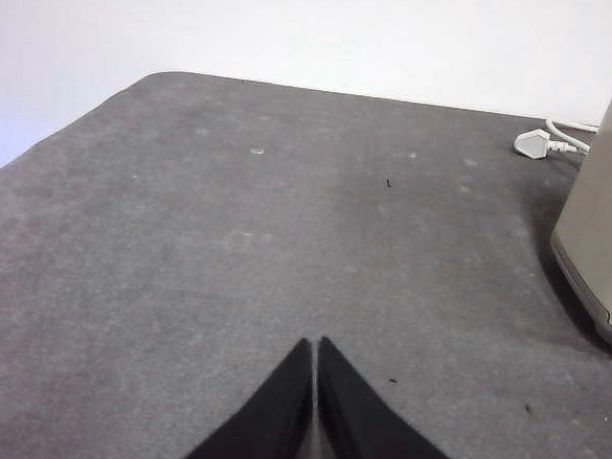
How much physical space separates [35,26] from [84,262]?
0.556 metres

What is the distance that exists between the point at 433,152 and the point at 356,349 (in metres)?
0.342

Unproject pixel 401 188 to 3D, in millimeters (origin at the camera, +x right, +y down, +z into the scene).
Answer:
(95, -41, 473)

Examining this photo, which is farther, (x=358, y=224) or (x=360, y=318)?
(x=358, y=224)

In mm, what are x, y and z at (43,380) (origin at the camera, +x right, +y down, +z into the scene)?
(-136, 78, 249)

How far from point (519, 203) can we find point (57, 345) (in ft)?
1.353

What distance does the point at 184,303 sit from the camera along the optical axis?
0.307 m

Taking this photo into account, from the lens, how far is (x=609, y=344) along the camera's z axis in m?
0.305

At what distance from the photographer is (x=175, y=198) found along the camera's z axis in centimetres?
41.9

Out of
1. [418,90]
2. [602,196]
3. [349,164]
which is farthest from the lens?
[418,90]

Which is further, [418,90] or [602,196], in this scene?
[418,90]

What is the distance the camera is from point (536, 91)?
697 millimetres

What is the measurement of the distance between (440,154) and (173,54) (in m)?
0.431

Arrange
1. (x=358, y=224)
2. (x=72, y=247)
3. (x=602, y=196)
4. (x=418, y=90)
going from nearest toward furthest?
(x=602, y=196)
(x=72, y=247)
(x=358, y=224)
(x=418, y=90)

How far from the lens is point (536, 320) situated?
0.320m

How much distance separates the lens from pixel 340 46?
69.4 cm

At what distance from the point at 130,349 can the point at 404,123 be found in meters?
0.477

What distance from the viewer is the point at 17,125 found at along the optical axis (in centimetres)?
79.5

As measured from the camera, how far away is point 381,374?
27.0cm

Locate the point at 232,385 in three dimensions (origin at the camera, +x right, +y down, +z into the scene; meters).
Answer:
(-0.039, 0.084, 0.256)

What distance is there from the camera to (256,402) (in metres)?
0.087

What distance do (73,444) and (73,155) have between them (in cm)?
32.7
